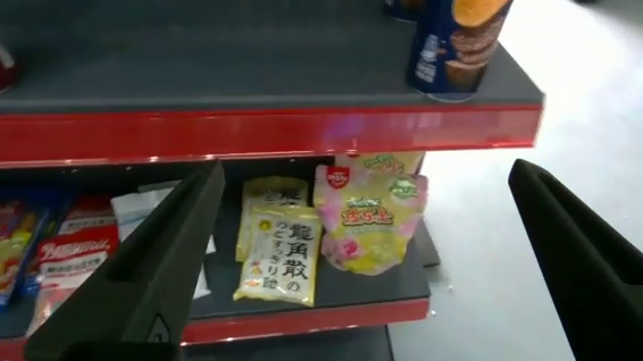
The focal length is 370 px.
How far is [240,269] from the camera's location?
0.67 meters

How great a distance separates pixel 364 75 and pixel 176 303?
27.8 centimetres

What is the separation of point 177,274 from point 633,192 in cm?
196.1

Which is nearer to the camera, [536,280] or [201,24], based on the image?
[201,24]

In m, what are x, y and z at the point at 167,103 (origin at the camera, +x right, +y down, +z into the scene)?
(-0.116, -0.058, 0.289)

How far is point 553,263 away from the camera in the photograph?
0.313 feet

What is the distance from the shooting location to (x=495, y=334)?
1.06 meters

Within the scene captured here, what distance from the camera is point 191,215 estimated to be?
3.83 inches

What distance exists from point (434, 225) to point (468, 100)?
107.4 centimetres

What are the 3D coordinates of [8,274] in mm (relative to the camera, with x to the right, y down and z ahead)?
(-495, 149, 613)

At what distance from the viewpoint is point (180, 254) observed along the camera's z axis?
90mm

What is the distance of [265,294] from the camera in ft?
2.03

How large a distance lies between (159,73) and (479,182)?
1.38 metres

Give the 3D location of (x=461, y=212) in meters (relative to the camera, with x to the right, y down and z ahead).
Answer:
(0.524, 0.121, 1.367)

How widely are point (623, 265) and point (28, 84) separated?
0.38 m

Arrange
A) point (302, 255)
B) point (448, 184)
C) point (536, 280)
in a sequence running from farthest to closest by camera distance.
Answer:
point (448, 184) > point (536, 280) > point (302, 255)

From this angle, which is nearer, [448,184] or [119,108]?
[119,108]

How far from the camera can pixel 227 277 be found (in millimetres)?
653

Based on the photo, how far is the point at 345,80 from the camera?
1.051 ft

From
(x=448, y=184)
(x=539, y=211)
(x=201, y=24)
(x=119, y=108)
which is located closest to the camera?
(x=539, y=211)

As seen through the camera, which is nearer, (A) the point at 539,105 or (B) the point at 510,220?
(A) the point at 539,105

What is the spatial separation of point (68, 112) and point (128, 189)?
1.748 feet

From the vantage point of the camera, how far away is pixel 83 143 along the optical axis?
0.930ft
